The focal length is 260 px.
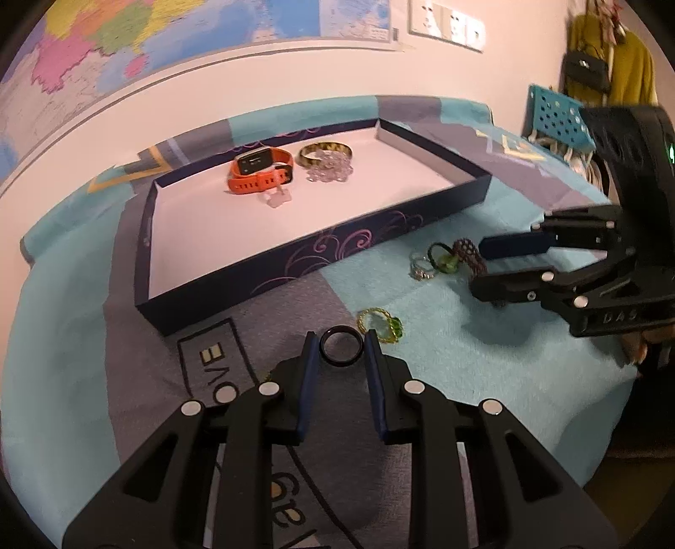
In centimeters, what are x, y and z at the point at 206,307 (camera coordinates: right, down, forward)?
(-7.8, 2.0, 13.6)

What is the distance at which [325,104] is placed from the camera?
1.160 feet

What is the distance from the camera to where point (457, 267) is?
0.17 meters

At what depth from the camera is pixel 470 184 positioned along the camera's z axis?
7.52 inches

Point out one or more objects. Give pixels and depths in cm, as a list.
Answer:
- teal-and-grey cloth (493, 450): 4.7 cm

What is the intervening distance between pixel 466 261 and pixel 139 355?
0.744 feet

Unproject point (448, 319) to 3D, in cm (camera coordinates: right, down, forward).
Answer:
(6.4, 2.7, 14.2)

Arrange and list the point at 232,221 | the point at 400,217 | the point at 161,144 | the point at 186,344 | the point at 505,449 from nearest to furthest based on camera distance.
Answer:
the point at 505,449
the point at 186,344
the point at 400,217
the point at 232,221
the point at 161,144

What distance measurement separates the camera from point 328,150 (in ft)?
0.98

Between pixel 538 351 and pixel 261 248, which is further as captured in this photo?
pixel 261 248

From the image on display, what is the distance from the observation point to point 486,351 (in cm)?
12.6

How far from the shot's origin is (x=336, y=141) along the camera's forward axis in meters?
0.30

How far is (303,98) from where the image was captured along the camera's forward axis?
344mm

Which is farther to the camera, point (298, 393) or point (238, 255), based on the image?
point (238, 255)

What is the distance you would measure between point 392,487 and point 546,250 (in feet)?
0.58

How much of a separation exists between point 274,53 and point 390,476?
465 millimetres

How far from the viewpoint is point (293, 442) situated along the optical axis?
0.07 m

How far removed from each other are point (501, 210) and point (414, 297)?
15.4 centimetres
